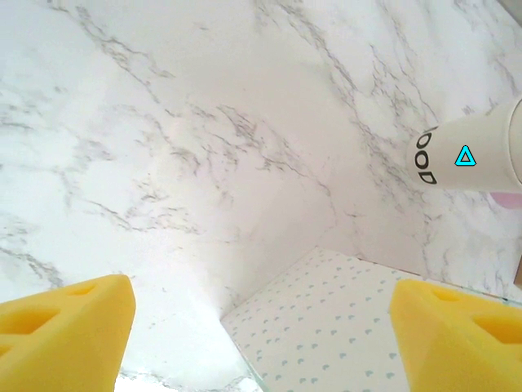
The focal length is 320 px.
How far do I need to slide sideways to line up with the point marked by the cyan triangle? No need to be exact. Right by 18 centimetres
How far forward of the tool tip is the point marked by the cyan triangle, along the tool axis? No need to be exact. 20 centimetres
